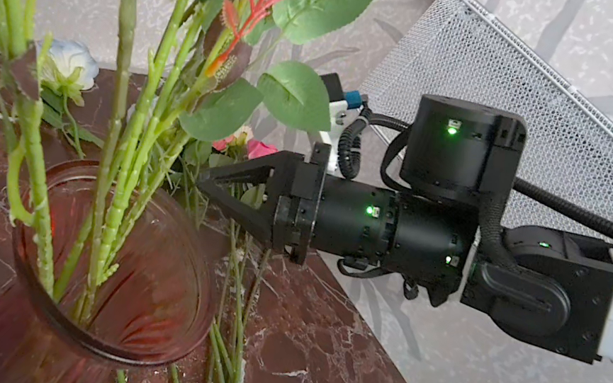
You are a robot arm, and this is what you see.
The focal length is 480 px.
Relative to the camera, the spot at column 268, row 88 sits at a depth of 231mm.
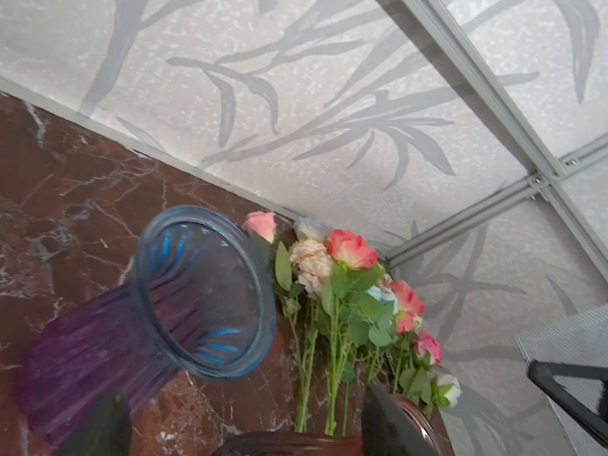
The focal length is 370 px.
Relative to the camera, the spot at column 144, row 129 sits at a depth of 535mm.
